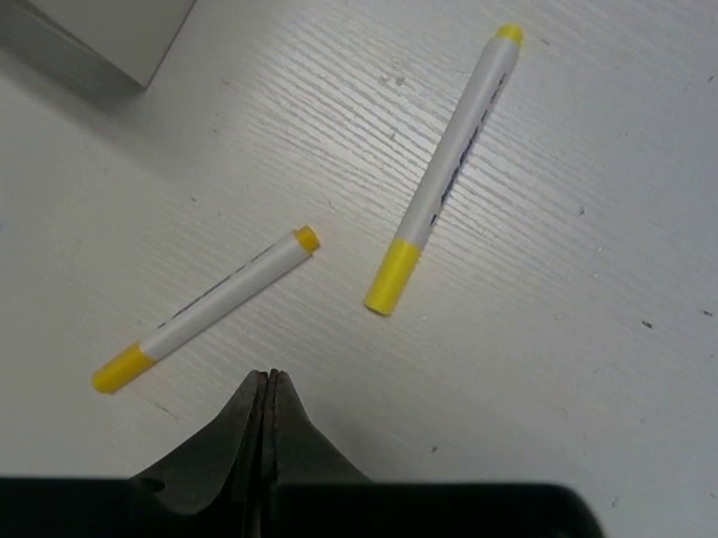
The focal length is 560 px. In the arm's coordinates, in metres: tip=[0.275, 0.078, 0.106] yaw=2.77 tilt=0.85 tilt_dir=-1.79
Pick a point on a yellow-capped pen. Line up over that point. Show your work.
Yellow-capped pen: pixel (498, 58)
Where the gripper would land: (318, 351)
Error right in the picture ≈ 0.072 m
Error up in the picture ≈ 0.117 m
Picture right, in the arm's axes = (cos(yaw), sin(yaw)) = (cos(2.77), sin(2.77)) = (-0.932, 0.363)
Picture up, in the arm's axes = (-sin(yaw), cos(yaw)) = (-0.363, -0.932)
Move = error right × picture right + error up × picture up = 0.072 × (-0.932, 0.363) + 0.117 × (-0.363, -0.932) = (-0.110, -0.083) m
Target = tip + move = (0.275, 0.078) + (-0.110, -0.083) = (0.165, -0.005) m
Length of the move = √((-0.110)² + (-0.083)²) = 0.138 m
Lined up already (within 0.02 m)? 0.138 ≥ 0.02, so no
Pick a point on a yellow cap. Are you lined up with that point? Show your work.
Yellow cap: pixel (400, 259)
Where the gripper would land: (318, 351)
Error right in the picture ≈ 0.035 m
Error up in the picture ≈ 0.039 m
Picture right, in the arm's axes = (cos(yaw), sin(yaw)) = (cos(2.77), sin(2.77)) = (-0.932, 0.363)
Picture up, in the arm's axes = (-sin(yaw), cos(yaw)) = (-0.363, -0.932)
Move = error right × picture right + error up × picture up = 0.035 × (-0.932, 0.363) + 0.039 × (-0.363, -0.932) = (-0.047, -0.024) m
Target = tip + move = (0.275, 0.078) + (-0.047, -0.024) = (0.228, 0.054) m
Length of the move = √((-0.047)² + (-0.024)²) = 0.053 m
Lined up (within 0.02 m)? 0.053 ≥ 0.02, so no
